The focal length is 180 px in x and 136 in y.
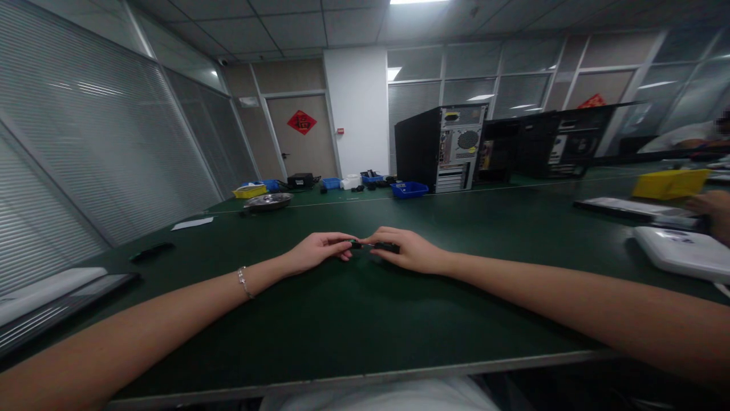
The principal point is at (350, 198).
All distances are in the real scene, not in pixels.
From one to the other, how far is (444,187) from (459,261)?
1.974 ft

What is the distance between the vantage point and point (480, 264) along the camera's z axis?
0.23 meters

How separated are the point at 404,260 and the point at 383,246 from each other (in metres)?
0.05

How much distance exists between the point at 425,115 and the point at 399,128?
24.6 centimetres

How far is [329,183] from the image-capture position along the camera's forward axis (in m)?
1.03

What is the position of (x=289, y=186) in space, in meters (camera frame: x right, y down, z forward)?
(-0.383, -0.100, 1.105)

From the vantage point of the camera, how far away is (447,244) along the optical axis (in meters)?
0.77

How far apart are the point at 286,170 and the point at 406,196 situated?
348.6 cm

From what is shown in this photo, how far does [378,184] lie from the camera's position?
0.97 m

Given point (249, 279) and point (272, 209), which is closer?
point (249, 279)

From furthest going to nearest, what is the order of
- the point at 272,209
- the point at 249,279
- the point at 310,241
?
the point at 272,209 > the point at 310,241 > the point at 249,279

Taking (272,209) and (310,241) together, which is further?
(272,209)

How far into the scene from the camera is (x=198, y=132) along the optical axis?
9.836 feet

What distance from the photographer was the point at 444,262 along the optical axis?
0.838 feet

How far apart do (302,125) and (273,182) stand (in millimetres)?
2541

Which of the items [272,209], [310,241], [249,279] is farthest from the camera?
[272,209]

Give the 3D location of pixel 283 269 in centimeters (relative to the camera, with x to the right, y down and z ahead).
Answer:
(-10.2, 14.3, 26.7)

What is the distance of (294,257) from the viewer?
10.97 inches

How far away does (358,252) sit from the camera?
0.34 meters

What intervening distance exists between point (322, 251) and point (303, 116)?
3.48 metres

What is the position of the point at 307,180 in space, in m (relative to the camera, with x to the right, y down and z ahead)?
(-0.275, -0.151, 1.135)

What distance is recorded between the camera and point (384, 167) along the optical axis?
11.532ft
